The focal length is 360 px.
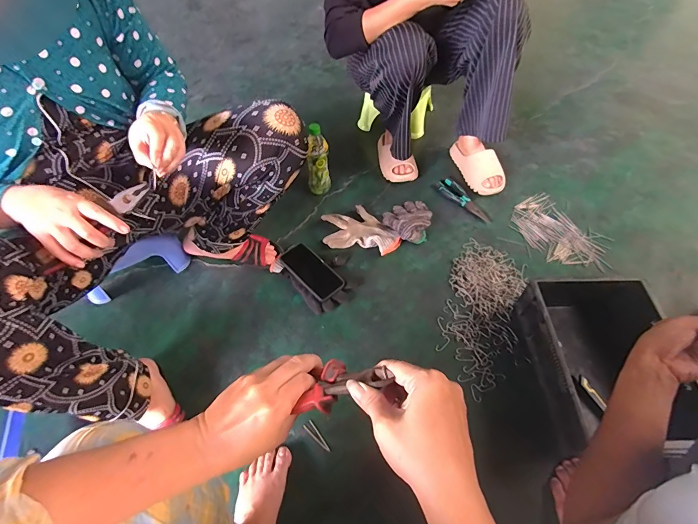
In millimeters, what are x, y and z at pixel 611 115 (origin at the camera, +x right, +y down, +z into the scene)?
(921, -512, 1266)

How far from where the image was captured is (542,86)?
140.9 cm

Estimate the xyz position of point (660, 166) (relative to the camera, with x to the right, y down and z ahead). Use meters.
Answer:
(0.977, -0.299, 1.130)

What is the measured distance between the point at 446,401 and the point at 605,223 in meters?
1.02

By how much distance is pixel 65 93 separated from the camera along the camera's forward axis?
0.56 m

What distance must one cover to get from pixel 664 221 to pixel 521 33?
0.68 m

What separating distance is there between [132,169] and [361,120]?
825 millimetres

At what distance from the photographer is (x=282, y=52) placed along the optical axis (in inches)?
65.49

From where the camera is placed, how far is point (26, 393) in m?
0.48

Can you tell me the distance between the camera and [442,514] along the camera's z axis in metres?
0.23

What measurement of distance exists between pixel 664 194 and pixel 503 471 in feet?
3.17

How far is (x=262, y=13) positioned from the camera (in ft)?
6.11

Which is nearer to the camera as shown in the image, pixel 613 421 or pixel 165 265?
pixel 613 421

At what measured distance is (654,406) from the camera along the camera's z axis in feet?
1.47

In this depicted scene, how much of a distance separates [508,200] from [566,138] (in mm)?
426

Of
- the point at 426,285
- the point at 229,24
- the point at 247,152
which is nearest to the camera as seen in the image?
the point at 247,152

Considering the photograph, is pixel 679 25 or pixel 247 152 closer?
pixel 247 152

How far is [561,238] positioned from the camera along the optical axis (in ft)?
3.25

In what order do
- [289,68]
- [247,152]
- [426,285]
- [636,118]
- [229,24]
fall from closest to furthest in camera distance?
[247,152], [426,285], [636,118], [289,68], [229,24]

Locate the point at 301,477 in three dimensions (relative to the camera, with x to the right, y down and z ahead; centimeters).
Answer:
(-9.0, 40.7, 68.2)

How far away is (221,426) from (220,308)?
1.931 feet

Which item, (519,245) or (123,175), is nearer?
(123,175)

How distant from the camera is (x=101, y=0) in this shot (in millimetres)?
565
